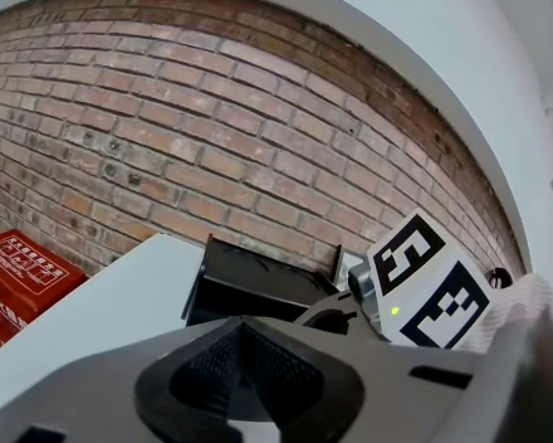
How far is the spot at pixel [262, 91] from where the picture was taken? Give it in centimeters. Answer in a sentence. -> Seen from the camera, the spot at pixel [262, 91] lies at a depth of 41.2 cm.
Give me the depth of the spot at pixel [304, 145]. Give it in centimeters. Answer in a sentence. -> Looking through the camera, the spot at pixel [304, 145] is about 46.1 cm away.
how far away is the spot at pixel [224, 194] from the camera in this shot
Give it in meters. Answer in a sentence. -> Along the camera's viewing axis, the spot at pixel [224, 194] is 0.436 m out.
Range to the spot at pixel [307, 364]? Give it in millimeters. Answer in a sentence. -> In this image, the depth of the spot at pixel [307, 364] is roughly 65 mm.
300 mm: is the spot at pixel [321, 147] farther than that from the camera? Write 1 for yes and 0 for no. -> 1
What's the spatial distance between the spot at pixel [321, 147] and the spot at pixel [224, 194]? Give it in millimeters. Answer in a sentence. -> The distance of the spot at pixel [321, 147] from the spot at pixel [224, 194] is about 272 mm.
